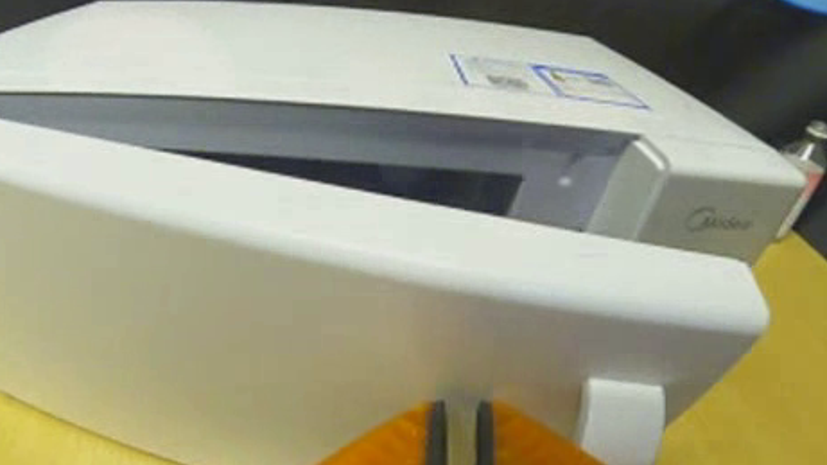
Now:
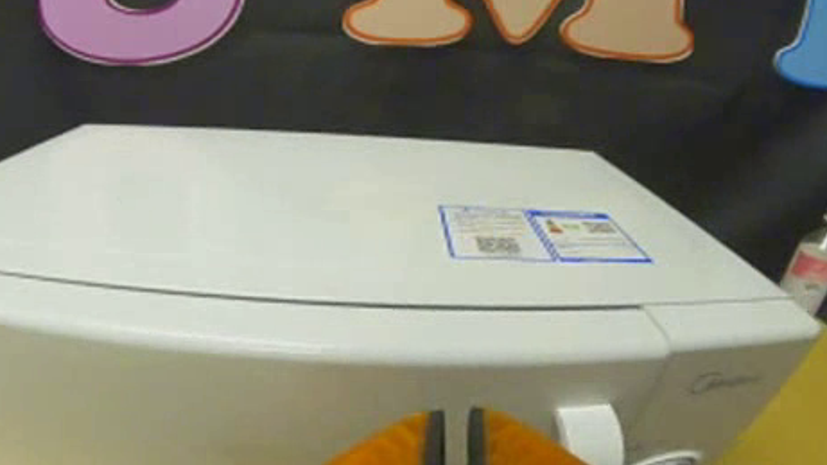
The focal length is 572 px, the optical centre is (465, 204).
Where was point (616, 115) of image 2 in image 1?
[613, 13]
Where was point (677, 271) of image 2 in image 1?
[673, 119]
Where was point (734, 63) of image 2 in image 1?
out of view
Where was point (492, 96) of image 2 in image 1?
out of view
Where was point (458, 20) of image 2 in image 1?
out of view
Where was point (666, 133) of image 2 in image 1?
[661, 42]
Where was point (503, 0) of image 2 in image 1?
out of view
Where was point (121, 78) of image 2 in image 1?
out of view
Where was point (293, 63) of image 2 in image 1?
out of view
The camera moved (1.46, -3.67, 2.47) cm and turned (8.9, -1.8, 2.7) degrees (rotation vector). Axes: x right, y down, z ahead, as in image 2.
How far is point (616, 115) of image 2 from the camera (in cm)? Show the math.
Same point in image 1: (613, 13)
Lens distortion: too large to triangulate
Estimated depth ~ 57.2 cm
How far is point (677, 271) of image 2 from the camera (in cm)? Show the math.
Same point in image 1: (673, 119)
Lens distortion: too large to triangulate
Estimated depth ~ 22.8 cm
